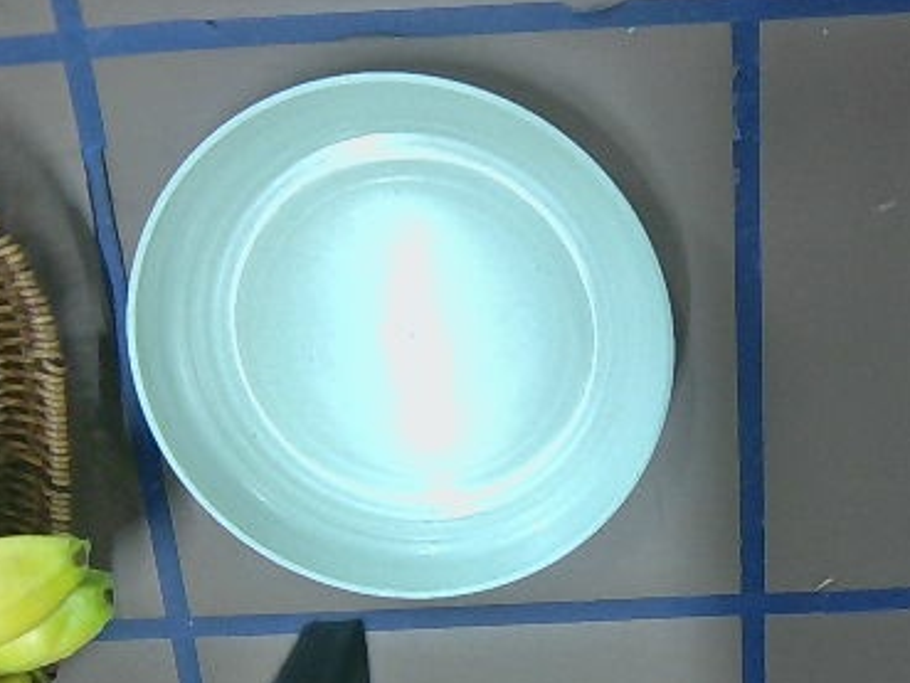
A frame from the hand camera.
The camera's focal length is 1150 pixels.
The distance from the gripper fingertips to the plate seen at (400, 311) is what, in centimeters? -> 29.1 cm
